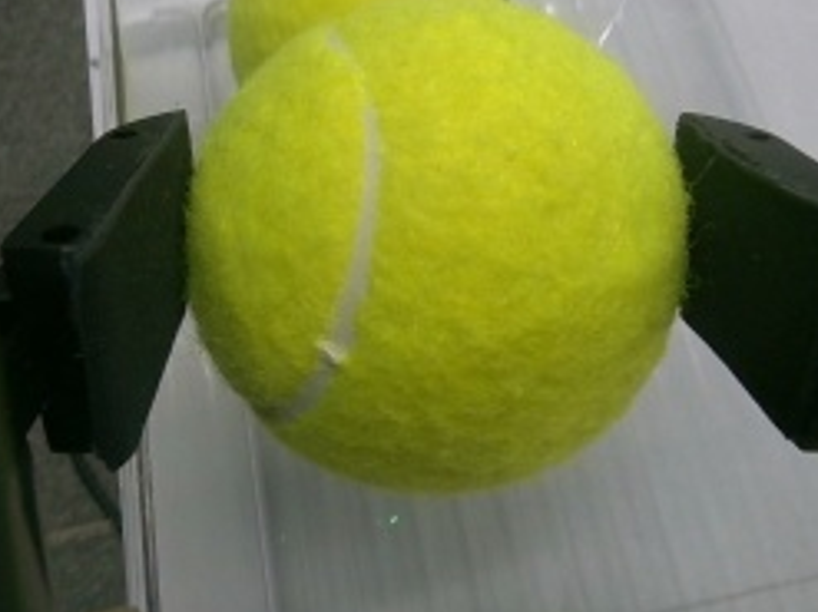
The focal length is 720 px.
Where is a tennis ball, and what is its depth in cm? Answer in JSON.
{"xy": [438, 196], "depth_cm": 8.0}
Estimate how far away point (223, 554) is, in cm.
16.0
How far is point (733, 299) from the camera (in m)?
0.094
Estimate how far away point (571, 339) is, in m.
0.083
